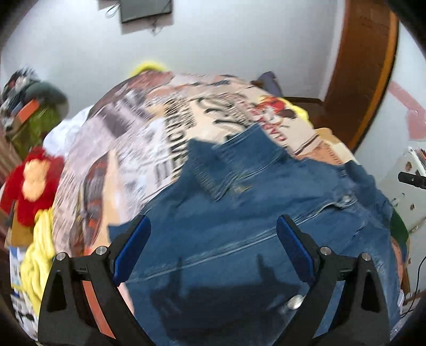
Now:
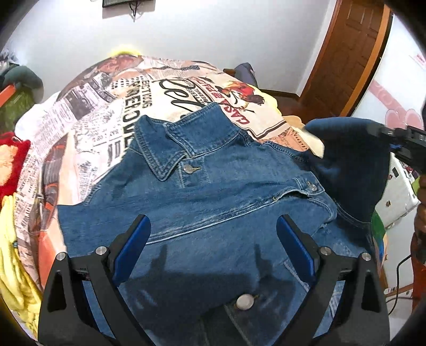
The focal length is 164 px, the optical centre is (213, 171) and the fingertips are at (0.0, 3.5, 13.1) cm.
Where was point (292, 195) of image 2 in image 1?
[330, 208]
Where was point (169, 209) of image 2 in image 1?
[226, 226]
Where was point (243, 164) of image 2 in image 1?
[286, 181]
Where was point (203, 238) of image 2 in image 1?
[259, 251]
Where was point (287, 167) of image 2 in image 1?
[325, 181]
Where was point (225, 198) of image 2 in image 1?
[275, 213]
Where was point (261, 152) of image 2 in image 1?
[301, 169]
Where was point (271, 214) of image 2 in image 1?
[314, 226]
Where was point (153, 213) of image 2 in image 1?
[212, 230]
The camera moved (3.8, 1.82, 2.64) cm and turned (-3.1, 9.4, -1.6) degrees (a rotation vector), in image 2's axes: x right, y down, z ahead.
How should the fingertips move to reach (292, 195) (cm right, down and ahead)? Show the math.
Match in image 1: (330, 208)
Lens distortion: too large to triangulate
Depth by eye ~ 24.6 cm
Right of the camera ~ 12.9 cm
Down from the camera ~ 3.9 cm
From the fingertips = (right, down, depth) - fingertips = (12.9, 3.9, 24.6) - (0.0, 3.5, 13.1) = (12.9, 0.4, 11.5) cm
Between the fingers? no
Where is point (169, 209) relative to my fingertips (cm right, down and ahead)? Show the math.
Match in image 1: (226, 226)
Lens distortion: too large to triangulate
Depth by eye ~ 21.2 cm
Right of the camera ~ -6.0 cm
Down from the camera ~ 5.1 cm
From the fingertips = (right, down, depth) - fingertips = (-6.0, 5.1, 21.2) - (0.0, 3.5, 13.1) = (-6.0, 1.6, 8.1) cm
Between the fingers? no
